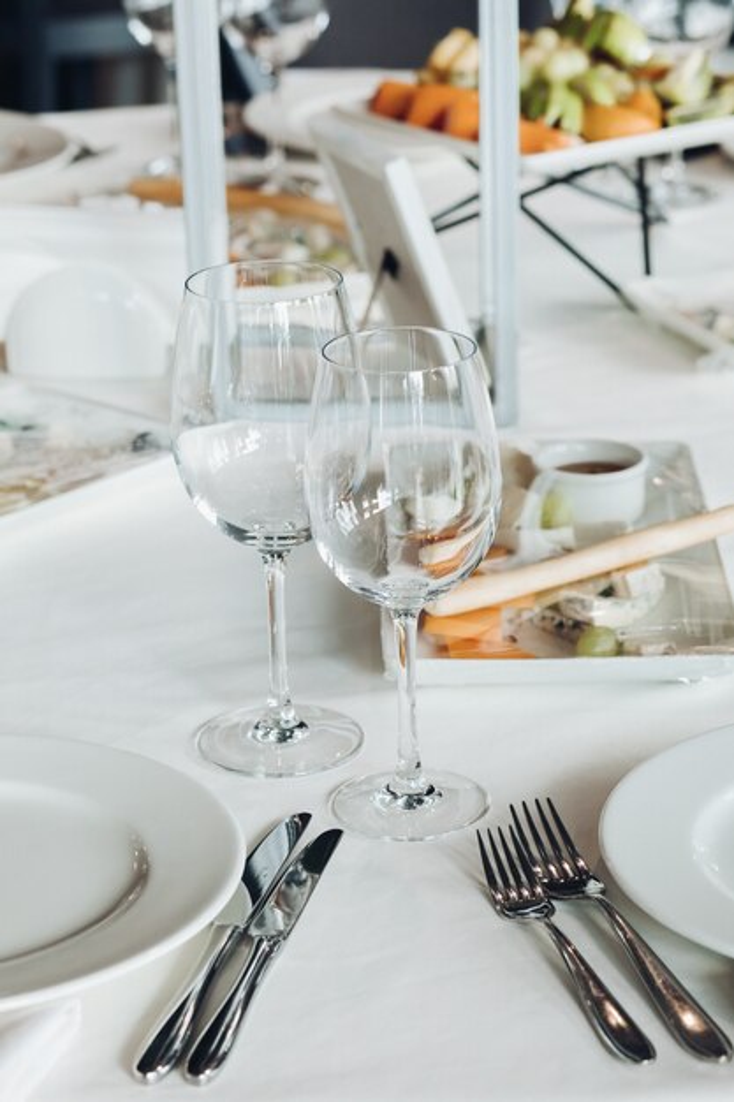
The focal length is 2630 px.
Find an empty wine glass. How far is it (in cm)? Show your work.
Pixel: (259, 472)
Opposite edges: (245, 264), (277, 775)
Size in pixels = sqrt((277 - 245)^2 + (775 - 264)^2) = 512 px
Physical size ≈ 23.9 cm
Depth = focal length * physical size / size in pixels = 2630 * 23.9 / 512 = 122.8 cm
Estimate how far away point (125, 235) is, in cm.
184.1
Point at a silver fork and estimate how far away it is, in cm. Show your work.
Pixel: (541, 909)
Opposite edges: (477, 831), (643, 1062)
Size in pixels = sqrt((643 - 477)^2 + (1062 - 831)^2) = 284 px
Physical size ≈ 11.3 cm
Depth = focal length * physical size / size in pixels = 2630 * 11.3 / 284 = 104.6 cm
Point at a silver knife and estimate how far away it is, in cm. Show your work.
Pixel: (219, 946)
Opposite edges: (141, 1079), (303, 812)
Size in pixels = sqrt((303 - 141)^2 + (1079 - 812)^2) = 312 px
Physical size ≈ 12.7 cm
Depth = focal length * physical size / size in pixels = 2630 * 12.7 / 312 = 107.1 cm
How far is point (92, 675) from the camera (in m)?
1.334
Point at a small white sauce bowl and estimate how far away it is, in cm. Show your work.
Pixel: (592, 483)
Opposite edges: (535, 463), (645, 493)
Size in pixels = sqrt((645 - 535)^2 + (493 - 463)^2) = 114 px
Physical size ≈ 6.3 cm
Depth = focal length * physical size / size in pixels = 2630 * 6.3 / 114 = 145.3 cm
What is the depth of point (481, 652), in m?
1.295
